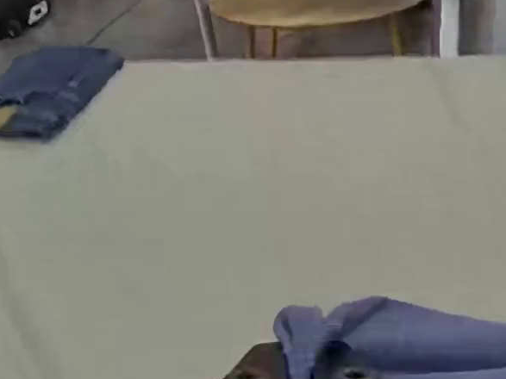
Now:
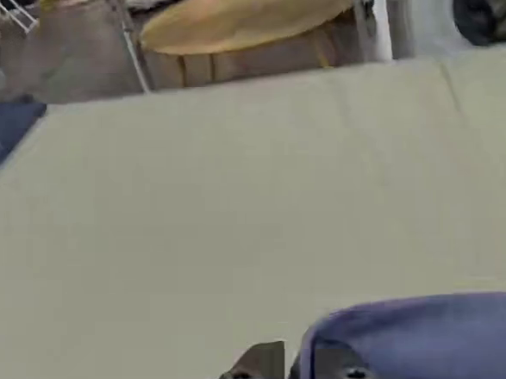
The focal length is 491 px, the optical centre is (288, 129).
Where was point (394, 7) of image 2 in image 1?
[468, 2]
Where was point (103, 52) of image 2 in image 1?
[157, 15]
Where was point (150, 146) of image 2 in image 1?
[240, 113]
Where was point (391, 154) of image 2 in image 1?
[498, 149]
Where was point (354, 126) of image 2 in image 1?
[457, 116]
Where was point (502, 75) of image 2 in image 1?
out of view
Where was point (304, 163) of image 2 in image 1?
[409, 147]
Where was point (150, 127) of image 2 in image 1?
[238, 93]
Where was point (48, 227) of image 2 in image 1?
[130, 187]
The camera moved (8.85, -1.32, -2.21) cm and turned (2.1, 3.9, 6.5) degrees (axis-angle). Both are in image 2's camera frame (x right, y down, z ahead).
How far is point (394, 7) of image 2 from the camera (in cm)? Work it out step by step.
Same point in image 1: (468, 2)
Lens distortion: too large to triangulate
Depth ≈ 133.5 cm
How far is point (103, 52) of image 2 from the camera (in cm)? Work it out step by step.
Same point in image 1: (157, 15)
Lens distortion: too large to triangulate
Depth ≈ 292.2 cm
